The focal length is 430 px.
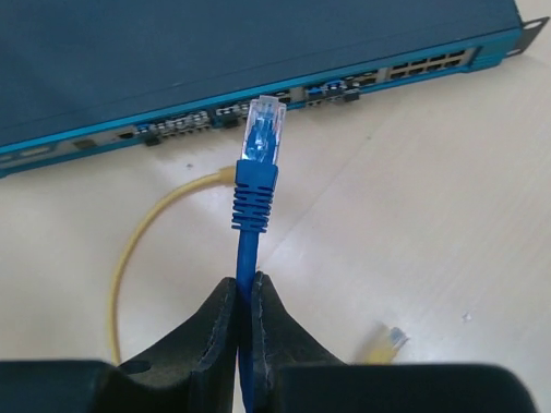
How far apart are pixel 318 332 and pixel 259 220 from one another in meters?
0.20

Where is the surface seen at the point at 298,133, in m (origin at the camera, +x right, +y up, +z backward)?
(0.018, 0.059, -0.354)

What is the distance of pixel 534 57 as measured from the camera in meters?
0.35

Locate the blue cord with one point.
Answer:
[243, 243]

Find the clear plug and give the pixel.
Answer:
[265, 129]

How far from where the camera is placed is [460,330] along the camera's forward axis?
30.4cm

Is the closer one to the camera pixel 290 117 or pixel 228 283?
pixel 228 283

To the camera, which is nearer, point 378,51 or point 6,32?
point 378,51

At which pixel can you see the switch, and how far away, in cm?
(184, 41), 33.8 cm

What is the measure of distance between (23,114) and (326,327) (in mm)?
288

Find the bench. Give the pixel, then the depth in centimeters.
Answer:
[478,206], 32.6 centimeters

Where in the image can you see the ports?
[239, 118]

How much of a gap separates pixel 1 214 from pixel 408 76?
1.177 feet

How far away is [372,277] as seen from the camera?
320 millimetres

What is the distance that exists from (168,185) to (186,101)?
0.07 m

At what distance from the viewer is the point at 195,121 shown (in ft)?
1.10

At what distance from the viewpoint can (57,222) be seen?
357 millimetres

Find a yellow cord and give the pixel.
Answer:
(123, 260)

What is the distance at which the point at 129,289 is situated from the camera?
335mm

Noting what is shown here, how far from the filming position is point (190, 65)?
0.33 m

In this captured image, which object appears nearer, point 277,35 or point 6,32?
point 277,35

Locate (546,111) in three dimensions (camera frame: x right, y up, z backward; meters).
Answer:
(0.208, 0.073, -0.339)

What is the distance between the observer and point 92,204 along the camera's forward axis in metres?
0.36
